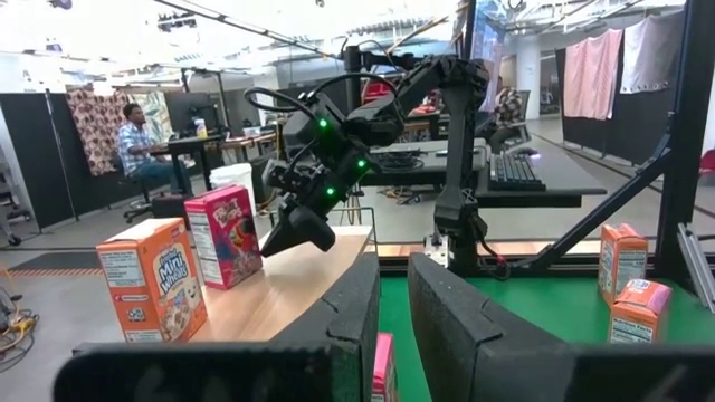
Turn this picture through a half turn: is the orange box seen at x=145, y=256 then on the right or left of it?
right
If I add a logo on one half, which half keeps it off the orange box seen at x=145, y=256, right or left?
right
